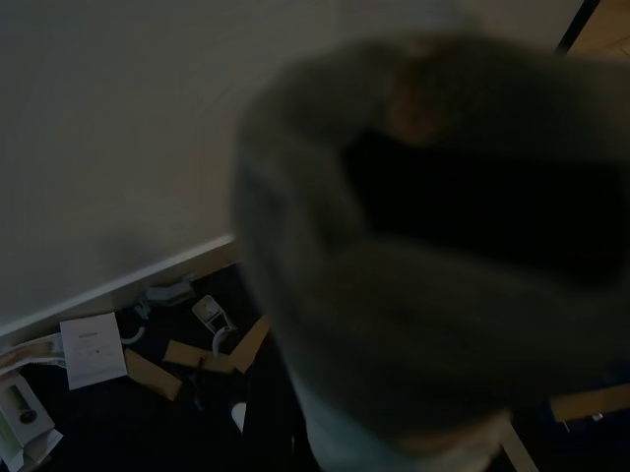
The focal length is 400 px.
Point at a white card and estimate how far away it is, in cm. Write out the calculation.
Position in the image: (93, 348)
Edge pixels: (87, 317), (98, 382)
Apparent size = sqrt((98 - 87)**2 + (382 - 317)**2) = 66 px
Actual size ~ 11.5 cm
Distance = focal length * actual size / apparent size = 400 * 11.5 / 66 = 69.7 cm
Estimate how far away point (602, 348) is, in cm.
7.1
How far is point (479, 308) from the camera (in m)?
0.061
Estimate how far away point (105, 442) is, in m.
0.653
